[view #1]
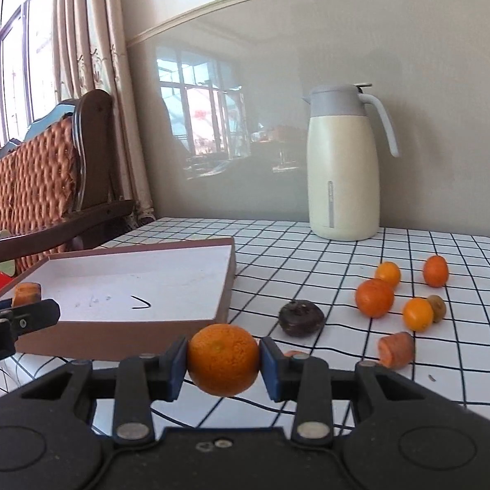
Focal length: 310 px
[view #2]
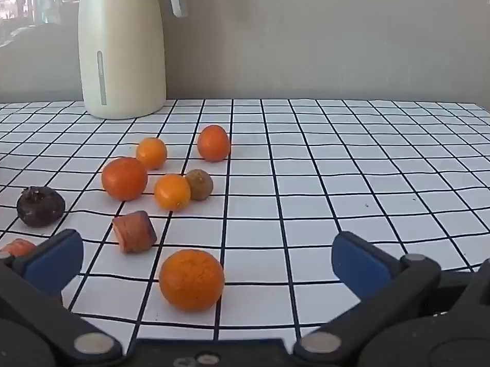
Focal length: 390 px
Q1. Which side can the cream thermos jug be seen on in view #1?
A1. right

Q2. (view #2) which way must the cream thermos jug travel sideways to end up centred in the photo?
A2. right

